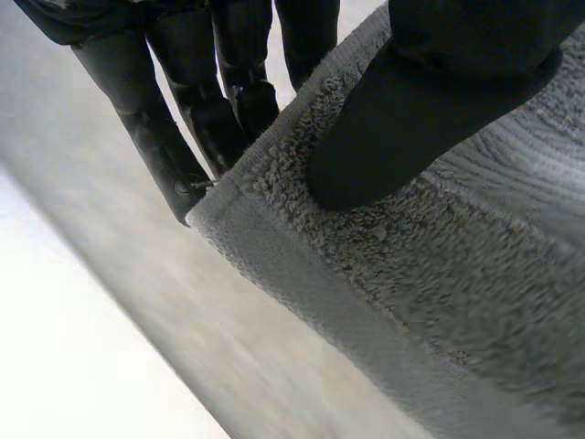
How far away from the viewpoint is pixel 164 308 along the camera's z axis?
607 millimetres

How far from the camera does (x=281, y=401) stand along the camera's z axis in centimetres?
54.2

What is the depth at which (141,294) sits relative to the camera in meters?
0.620

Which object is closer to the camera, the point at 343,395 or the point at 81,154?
the point at 343,395

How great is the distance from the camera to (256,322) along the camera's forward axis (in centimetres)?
57.1

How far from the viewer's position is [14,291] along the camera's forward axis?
22.69 inches

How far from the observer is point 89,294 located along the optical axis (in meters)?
0.627

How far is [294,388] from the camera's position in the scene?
54.2 cm

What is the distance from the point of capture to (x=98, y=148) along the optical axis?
2.233ft

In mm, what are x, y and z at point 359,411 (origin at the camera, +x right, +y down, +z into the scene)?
(96, 273, 517)

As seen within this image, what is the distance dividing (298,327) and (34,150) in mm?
625

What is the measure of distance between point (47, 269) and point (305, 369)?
478 millimetres

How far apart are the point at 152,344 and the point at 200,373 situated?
0.102 metres

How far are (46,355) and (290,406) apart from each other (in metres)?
0.384

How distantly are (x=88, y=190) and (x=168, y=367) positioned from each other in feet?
1.177

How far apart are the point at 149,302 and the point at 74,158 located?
0.322 meters

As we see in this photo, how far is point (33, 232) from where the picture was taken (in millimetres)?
651

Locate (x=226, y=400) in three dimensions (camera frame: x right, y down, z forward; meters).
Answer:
(-0.106, 0.280, 0.561)

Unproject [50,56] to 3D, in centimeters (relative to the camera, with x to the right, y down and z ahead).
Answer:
(-50.0, -34.3, 73.3)
